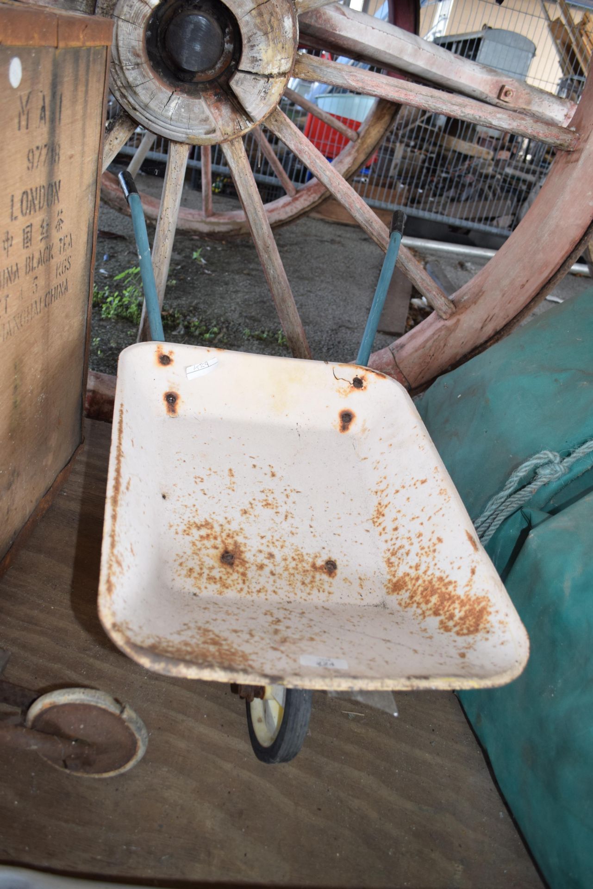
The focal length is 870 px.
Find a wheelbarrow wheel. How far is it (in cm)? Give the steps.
Position in the image: (278, 723)
Endpoints: (265, 762), (290, 688)
Apparent size = sqrt((290 - 265)^2 + (762 - 688)^2) = 78 px
True size: about 8.9 cm
Distance from the camera = focal length * true size / apparent size = 870 * 8.9 / 78 = 99.3 cm
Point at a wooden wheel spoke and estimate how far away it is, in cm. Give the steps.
Position in the image: (433, 100)
Endpoints: (297, 63), (577, 140)
Apparent size = sqrt((577 - 297)^2 + (140 - 63)^2) = 290 px
True size: about 46.1 cm
Distance from the camera = focal length * true size / apparent size = 870 * 46.1 / 290 = 138.3 cm
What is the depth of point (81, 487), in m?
1.40
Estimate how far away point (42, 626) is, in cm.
114.3
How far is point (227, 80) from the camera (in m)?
1.30
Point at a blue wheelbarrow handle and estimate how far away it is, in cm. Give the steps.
Position in the image: (144, 255)
Endpoints: (126, 170), (160, 341)
Apparent size = sqrt((160 - 126)^2 + (341 - 170)^2) = 174 px
True size: about 25.3 cm
Distance from the camera = focal length * true size / apparent size = 870 * 25.3 / 174 = 126.5 cm
